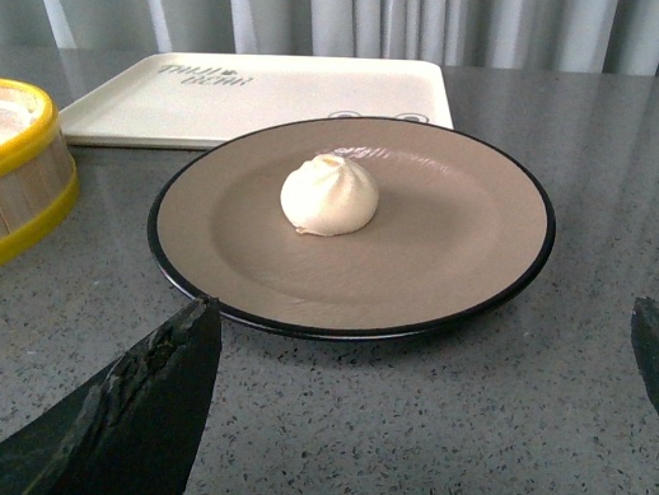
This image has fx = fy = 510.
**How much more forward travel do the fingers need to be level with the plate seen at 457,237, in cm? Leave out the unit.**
17.3

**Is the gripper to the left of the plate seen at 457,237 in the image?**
yes

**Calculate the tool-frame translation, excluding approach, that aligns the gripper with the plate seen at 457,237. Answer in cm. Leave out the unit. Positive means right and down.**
4.0, 10.0

